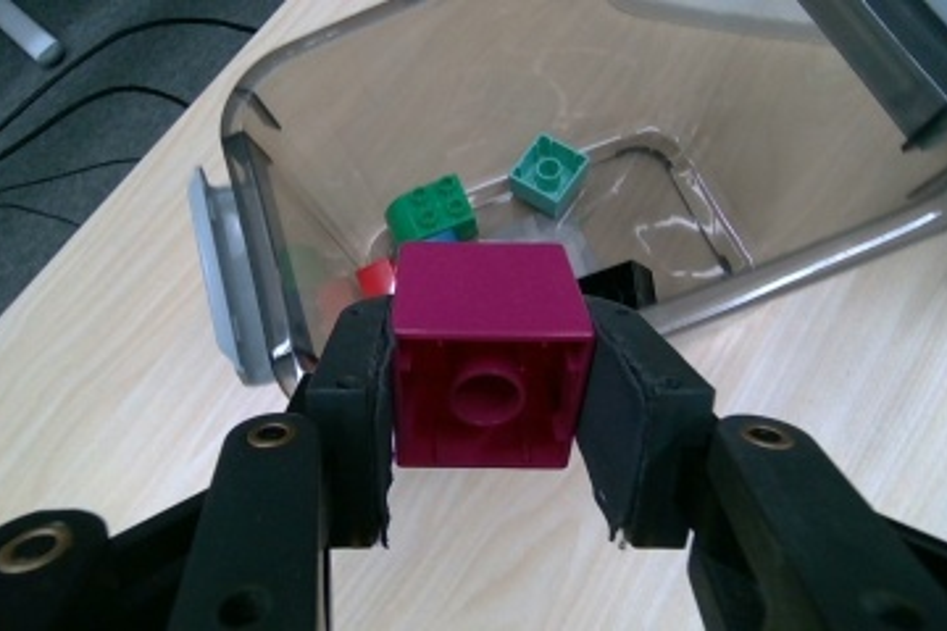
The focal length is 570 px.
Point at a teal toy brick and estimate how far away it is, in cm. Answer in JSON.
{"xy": [551, 169], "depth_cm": 31.6}
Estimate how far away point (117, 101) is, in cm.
130.0
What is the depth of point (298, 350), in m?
0.188
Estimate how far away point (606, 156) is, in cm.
33.1
